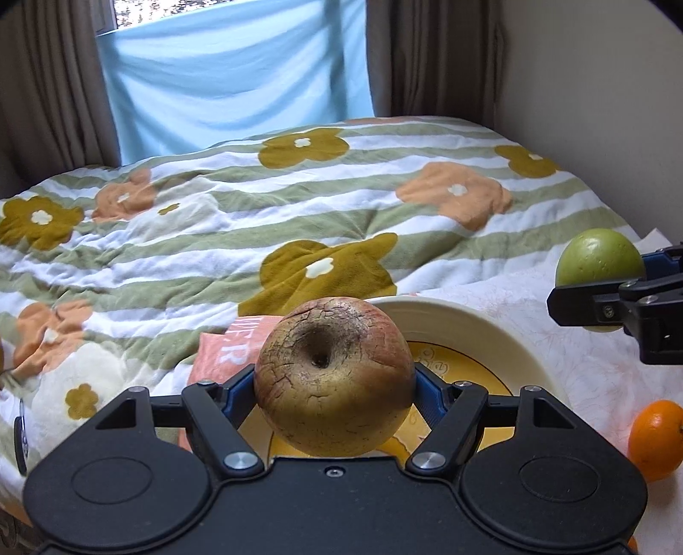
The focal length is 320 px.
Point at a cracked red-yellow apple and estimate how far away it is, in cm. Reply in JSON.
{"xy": [333, 376], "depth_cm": 11.1}
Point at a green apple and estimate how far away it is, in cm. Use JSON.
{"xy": [599, 259], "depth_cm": 10.3}
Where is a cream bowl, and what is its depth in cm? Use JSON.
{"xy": [482, 326], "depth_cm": 19.0}
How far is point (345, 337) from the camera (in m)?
0.120
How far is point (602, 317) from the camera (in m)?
0.090
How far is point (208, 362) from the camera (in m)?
0.216
